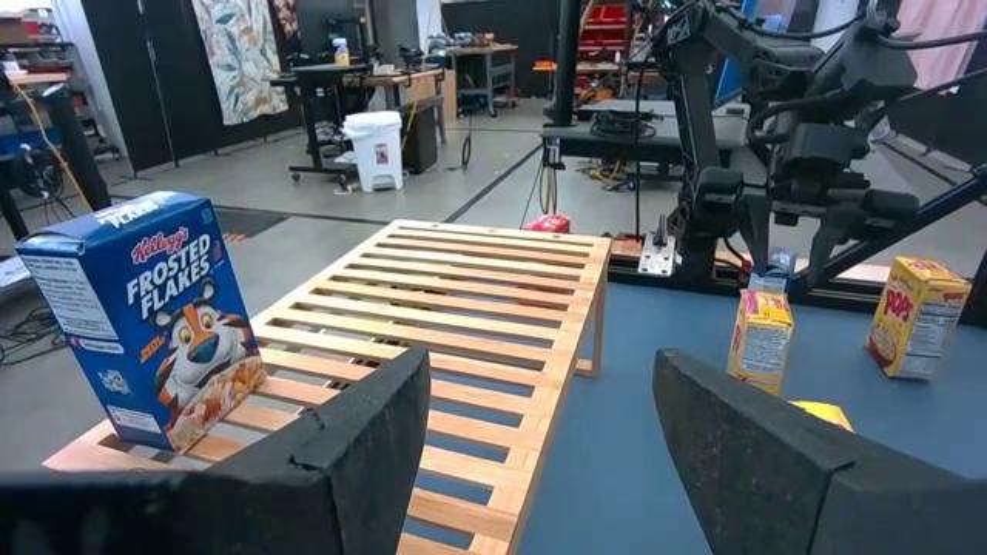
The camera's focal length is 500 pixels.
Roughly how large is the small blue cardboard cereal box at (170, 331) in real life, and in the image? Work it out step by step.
True span ≈ 12.6 cm
Endpoints: (104, 209), (219, 419)
Apparent span = √((219 − 104)² + (419 − 209)²) = 239 px
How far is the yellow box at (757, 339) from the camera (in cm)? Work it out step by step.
True span ≈ 4.8 cm
Endpoints: (733, 335), (787, 345)
Apparent span = √((787 − 733)² + (345 − 335)²) = 55 px
Distance from the camera = focal length × true span / apparent span = 500 × 4.8 / 55 = 43.6 cm
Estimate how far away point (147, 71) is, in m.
4.551
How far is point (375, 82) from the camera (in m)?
4.345
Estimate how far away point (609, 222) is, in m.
3.199
